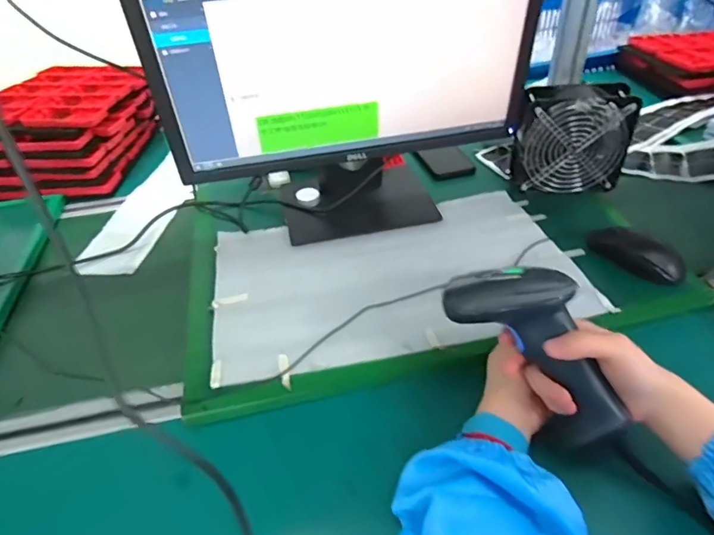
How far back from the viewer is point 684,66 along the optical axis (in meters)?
1.041

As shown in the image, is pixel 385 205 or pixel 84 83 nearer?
pixel 385 205

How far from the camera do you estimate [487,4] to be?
1.980 feet

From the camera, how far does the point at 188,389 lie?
484 millimetres

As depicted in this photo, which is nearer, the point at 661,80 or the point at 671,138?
the point at 671,138

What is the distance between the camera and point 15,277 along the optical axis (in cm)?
66.6

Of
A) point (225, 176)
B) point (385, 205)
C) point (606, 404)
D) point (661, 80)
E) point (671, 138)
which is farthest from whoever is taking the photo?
point (661, 80)

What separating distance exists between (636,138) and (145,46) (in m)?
0.844

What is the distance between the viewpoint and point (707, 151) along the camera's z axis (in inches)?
33.45

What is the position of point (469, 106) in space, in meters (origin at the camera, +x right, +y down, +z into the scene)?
(0.163, -0.232, 0.691)

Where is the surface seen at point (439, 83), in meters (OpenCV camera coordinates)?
(0.119, -0.266, 0.692)

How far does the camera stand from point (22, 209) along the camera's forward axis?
2.700ft

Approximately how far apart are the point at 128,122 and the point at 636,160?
3.082 feet

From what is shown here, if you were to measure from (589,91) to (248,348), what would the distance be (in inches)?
22.74

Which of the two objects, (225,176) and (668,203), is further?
(668,203)

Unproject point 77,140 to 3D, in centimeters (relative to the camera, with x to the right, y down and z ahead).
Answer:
(-47.5, -21.6, 81.5)

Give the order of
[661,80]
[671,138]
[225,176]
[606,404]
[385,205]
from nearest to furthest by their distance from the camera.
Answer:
[606,404]
[225,176]
[385,205]
[671,138]
[661,80]

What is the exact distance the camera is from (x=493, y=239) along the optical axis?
0.644 metres

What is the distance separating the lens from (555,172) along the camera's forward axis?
70.0 centimetres

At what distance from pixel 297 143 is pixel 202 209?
0.231m

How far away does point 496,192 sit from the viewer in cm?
74.1

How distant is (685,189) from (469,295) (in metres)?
0.603

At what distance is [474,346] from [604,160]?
1.289 ft
